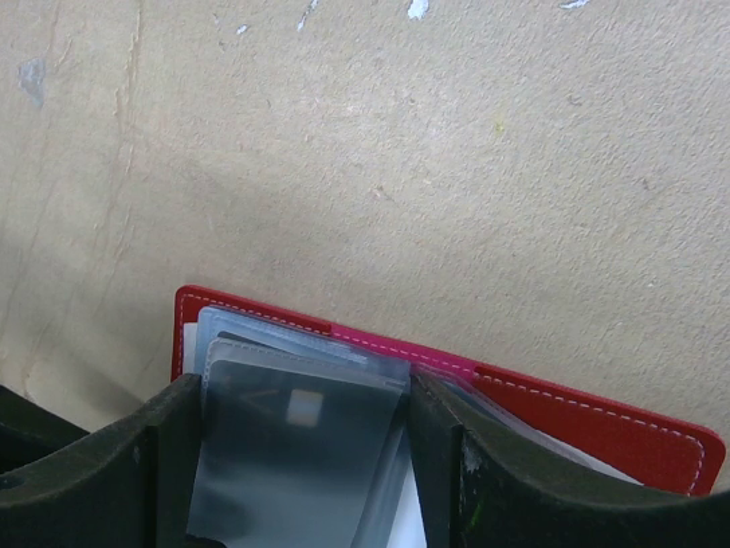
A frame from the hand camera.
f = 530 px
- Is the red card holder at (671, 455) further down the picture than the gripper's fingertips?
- Yes.
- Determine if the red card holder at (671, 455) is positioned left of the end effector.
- No
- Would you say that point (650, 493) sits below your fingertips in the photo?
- Yes.
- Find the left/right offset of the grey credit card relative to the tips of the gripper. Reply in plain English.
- For the fingers to line up with the grey credit card, the hand should shift 0.3 centimetres left.
